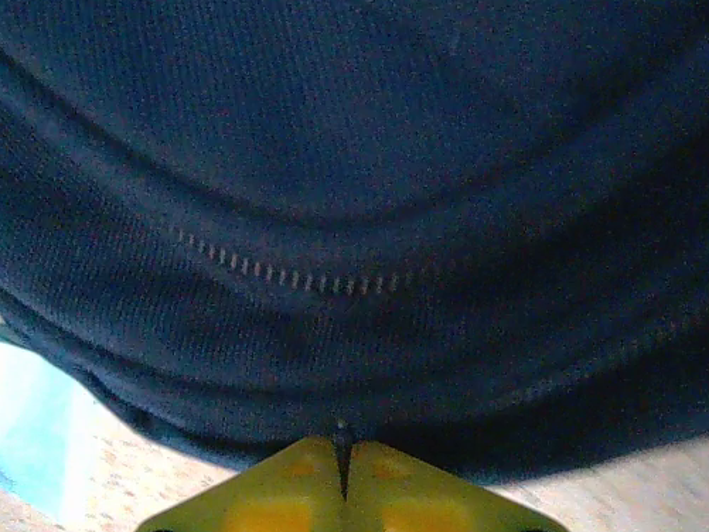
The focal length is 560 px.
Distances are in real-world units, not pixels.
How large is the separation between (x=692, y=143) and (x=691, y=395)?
54 mm

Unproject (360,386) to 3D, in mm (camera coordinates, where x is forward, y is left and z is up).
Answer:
(127, -1, -28)

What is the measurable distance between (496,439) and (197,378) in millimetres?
71

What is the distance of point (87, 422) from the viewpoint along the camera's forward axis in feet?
0.836

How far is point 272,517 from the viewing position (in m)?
0.073

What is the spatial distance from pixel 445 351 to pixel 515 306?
18 mm

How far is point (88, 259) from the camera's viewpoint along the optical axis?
0.139 meters

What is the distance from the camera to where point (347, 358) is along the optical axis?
0.128 metres

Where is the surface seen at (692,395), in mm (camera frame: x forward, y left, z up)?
(121, -73, -28)

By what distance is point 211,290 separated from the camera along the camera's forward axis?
0.134 m

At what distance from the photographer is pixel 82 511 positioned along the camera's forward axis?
263 millimetres

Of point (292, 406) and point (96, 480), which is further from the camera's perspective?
point (96, 480)

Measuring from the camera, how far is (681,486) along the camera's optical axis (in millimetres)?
147

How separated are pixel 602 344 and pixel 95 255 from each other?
0.122 m

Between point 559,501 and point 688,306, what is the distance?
0.246 ft

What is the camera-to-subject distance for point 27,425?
0.262 m

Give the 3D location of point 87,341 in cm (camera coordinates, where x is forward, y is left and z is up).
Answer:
(13.9, 6.8, -1.9)

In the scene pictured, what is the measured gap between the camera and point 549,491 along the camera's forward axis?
0.162 meters

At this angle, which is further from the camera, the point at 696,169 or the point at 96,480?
the point at 96,480

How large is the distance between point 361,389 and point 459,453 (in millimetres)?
26
